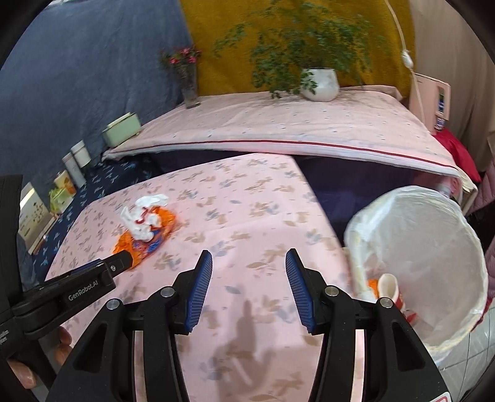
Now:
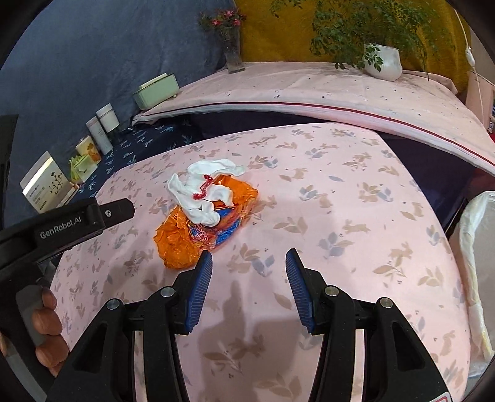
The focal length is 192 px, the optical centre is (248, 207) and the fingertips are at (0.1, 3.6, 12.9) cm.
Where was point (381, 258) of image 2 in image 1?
[255, 257]
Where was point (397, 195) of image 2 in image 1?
[284, 208]
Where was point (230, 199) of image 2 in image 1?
[158, 222]
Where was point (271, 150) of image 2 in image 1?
[196, 184]
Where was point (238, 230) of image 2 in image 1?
[163, 243]
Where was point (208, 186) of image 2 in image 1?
[146, 214]
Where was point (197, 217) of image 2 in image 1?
[137, 235]
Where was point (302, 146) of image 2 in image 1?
[219, 178]
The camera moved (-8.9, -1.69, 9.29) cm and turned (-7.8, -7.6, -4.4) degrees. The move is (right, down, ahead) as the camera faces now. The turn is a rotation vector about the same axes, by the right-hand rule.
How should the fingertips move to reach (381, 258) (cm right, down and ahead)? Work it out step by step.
In image 1: (255, 257)
Lens distortion: too large to triangulate
Depth by eye ≈ 14.5 cm
Right of the camera ≈ 12.5 cm
Down from the camera ≈ 4.8 cm
Offset = (right, down, depth) - fingertips = (12.5, 4.8, 14.5) - (0.1, 3.6, 12.9) = (12.4, 1.2, 1.6) cm
Between the fingers? no
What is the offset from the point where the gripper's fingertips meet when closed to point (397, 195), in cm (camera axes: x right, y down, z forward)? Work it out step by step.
In image 1: (284, 208)
Lens distortion: too large to triangulate
Depth by eye ≈ 18.3 cm
Right of the camera ≈ 18.2 cm
Down from the camera ≈ -1.5 cm
Offset = (right, down, depth) - fingertips = (18.2, -1.5, 18.3) - (0.1, 3.6, 12.9) = (18.1, -5.1, 5.4) cm
Between the fingers? no
